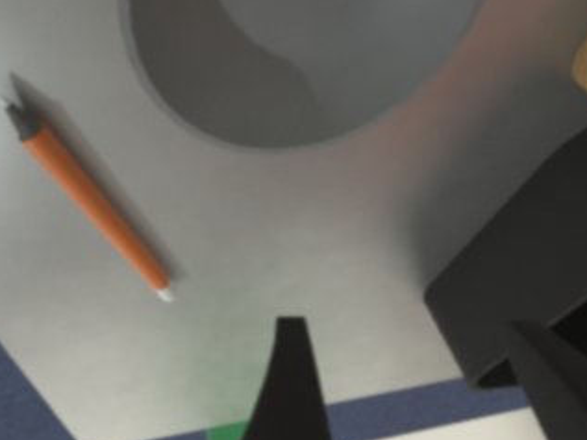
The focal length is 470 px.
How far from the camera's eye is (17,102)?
151 millimetres

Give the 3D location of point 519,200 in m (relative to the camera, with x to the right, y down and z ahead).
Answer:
(0.124, -0.011, 0.282)

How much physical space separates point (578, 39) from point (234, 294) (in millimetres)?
211

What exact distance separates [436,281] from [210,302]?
158 mm

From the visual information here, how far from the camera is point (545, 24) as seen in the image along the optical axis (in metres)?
0.196

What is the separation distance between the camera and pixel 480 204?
285mm

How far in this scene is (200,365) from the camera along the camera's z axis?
0.353 metres

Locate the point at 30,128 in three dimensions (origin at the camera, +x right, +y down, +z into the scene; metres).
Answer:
(-0.092, -0.032, 0.151)

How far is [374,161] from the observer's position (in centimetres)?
23.0

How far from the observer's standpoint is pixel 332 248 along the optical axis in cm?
27.8

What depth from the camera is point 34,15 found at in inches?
5.18

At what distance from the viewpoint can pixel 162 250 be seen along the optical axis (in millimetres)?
236
